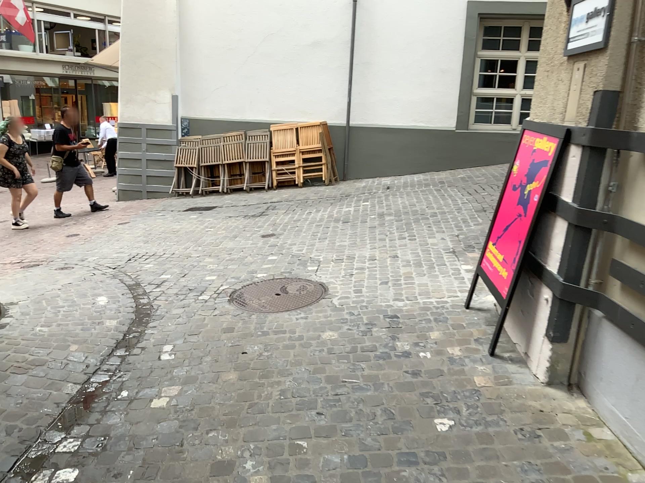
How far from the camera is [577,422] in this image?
235cm

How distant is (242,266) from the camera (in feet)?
16.0

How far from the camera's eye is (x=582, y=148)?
8.16ft

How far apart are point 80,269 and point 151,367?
2181mm

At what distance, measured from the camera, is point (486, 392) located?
2.61m

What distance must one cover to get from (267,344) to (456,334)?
3.74 ft

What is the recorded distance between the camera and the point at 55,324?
3.52m

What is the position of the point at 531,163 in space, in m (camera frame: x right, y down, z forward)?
(1.19, -0.44, 3.00)

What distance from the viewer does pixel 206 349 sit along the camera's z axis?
3.24 m

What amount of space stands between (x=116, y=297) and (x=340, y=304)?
68.8 inches

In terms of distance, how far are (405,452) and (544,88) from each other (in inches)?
84.2

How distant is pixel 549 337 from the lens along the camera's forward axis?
2.62 m

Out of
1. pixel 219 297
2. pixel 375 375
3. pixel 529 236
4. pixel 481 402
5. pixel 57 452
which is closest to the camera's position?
pixel 57 452

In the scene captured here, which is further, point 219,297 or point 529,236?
point 219,297

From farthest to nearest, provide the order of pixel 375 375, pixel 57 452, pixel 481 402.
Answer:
pixel 375 375, pixel 481 402, pixel 57 452

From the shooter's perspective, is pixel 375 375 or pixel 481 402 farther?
pixel 375 375

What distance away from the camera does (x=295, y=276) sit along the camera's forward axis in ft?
14.8

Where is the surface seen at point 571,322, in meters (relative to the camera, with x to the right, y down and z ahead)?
(1.19, 0.37, 2.51)

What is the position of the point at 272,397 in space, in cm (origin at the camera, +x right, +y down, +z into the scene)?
(-22, 77, 266)

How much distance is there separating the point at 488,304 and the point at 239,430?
201 centimetres

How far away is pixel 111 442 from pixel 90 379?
638 millimetres

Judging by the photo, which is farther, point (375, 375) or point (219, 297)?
point (219, 297)

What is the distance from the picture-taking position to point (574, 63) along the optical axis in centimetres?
270
